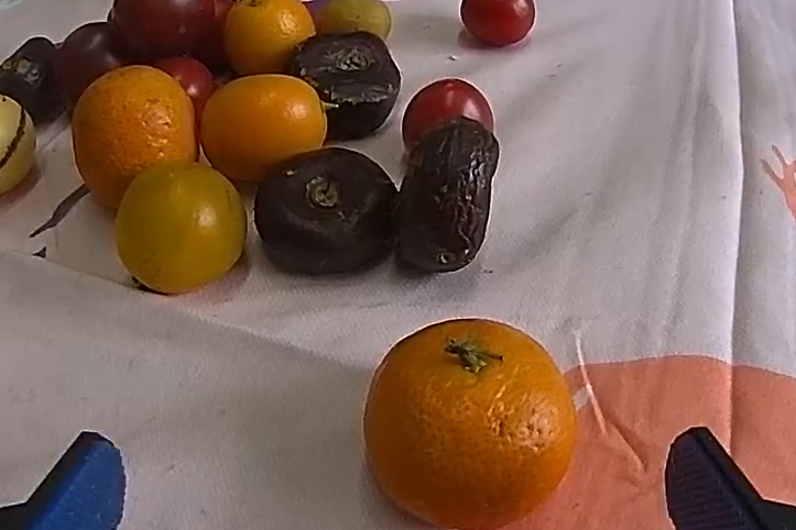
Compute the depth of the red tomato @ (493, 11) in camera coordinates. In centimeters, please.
26.0 centimeters

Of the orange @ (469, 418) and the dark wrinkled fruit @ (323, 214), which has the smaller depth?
The orange

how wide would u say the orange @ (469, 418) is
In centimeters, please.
4.3 centimeters

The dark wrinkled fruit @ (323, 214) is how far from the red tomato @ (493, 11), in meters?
0.128 meters

